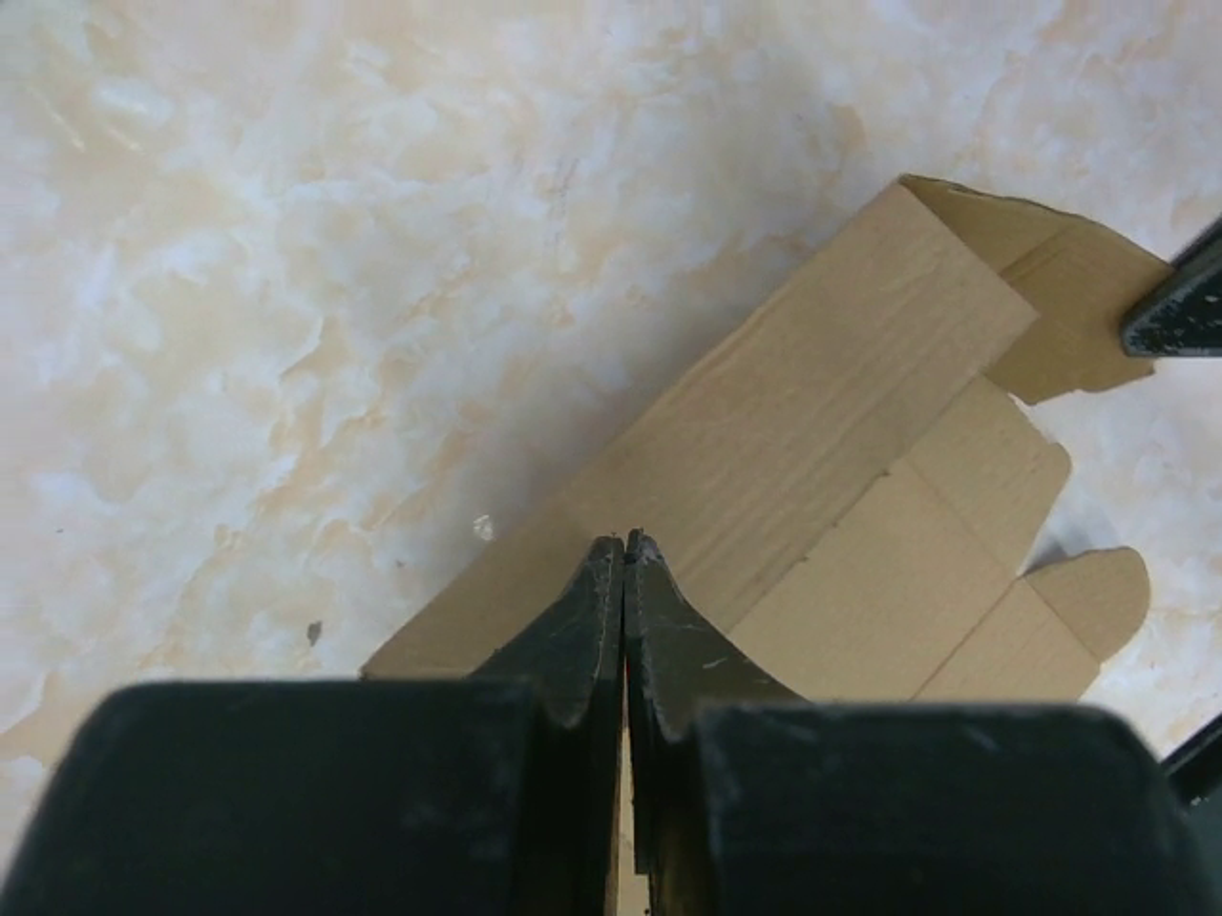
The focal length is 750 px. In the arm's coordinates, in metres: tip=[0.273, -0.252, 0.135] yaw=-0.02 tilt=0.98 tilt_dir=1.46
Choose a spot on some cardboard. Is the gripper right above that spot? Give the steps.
Cardboard: pixel (842, 481)
Going straight down, the gripper lands at: (584, 546)
Offset right in the picture ≈ 0.054 m
Offset up in the picture ≈ 0.016 m
Picture right, in the arm's axes = (cos(yaw), sin(yaw)) = (cos(-0.02), sin(-0.02)) = (1.000, -0.020)
Picture up, in the arm's axes = (-sin(yaw), cos(yaw)) = (0.020, 1.000)
Move = offset right × picture right + offset up × picture up = 0.054 × (1.000, -0.020) + 0.016 × (0.020, 1.000) = (0.054, 0.015) m
New position = tip + move = (0.273, -0.252) + (0.054, 0.015) = (0.327, -0.237) m
Length of the move = √(0.054² + 0.015²) = 0.056 m
Lined up (within 0.02 m)? 0.056 ≥ 0.02, so no
